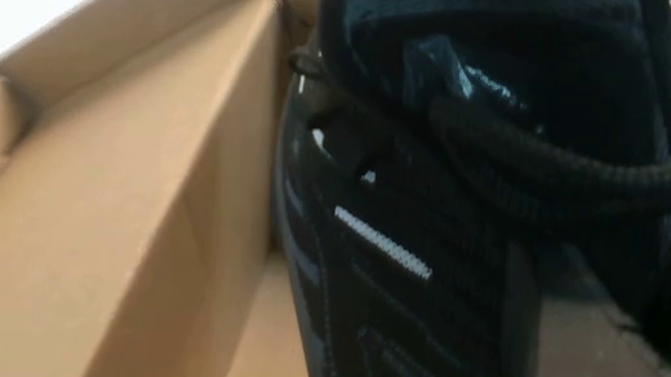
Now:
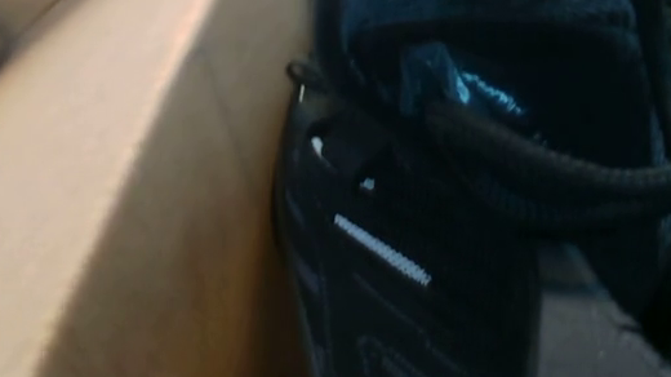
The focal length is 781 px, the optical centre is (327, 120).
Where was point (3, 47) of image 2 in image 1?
[31, 115]
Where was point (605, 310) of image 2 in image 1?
on the gripper
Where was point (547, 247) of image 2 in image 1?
on the gripper
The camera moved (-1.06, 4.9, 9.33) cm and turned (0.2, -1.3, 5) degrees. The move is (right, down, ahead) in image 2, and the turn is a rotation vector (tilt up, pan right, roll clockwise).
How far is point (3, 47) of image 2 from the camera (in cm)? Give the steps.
In image 1: (31, 115)
Lens distortion: small
Corrected for the turn = (31, 115) rotated by (-0.2, 1.3, -5) degrees = (52, 143)
Disparity in y = 143 - 47 = 96 px
Pixels from centre = 143 - 120 = 23 px
Depth = (focal length * move down - pixels from centre * move ahead) / disparity = (781 * 4.9 - 23 * 9.33) / 96 = (3826.9 - 214.59) / 96 = 3612.31 / 96 = 37.6 cm
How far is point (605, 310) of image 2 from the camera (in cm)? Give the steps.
In image 1: it moves with the camera, so can't triangulate
Estimated depth: about 8.6 cm
